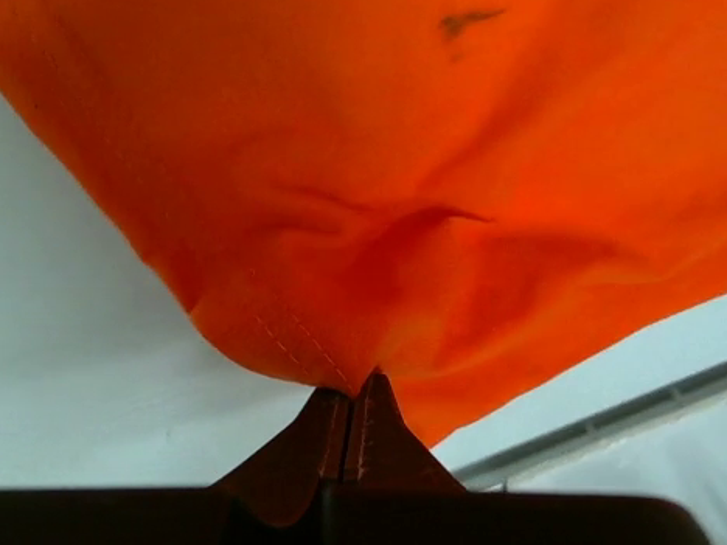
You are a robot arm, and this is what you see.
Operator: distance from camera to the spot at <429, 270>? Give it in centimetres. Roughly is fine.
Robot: 18 cm.
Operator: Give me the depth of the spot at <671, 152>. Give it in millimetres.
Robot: 191 mm.
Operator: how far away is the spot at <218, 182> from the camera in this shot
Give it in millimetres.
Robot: 153 mm.
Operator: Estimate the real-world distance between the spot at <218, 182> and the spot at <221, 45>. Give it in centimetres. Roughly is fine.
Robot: 3 cm.
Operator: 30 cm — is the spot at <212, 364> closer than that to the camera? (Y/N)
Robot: Y.
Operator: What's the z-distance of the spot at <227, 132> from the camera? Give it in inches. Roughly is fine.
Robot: 6 in.
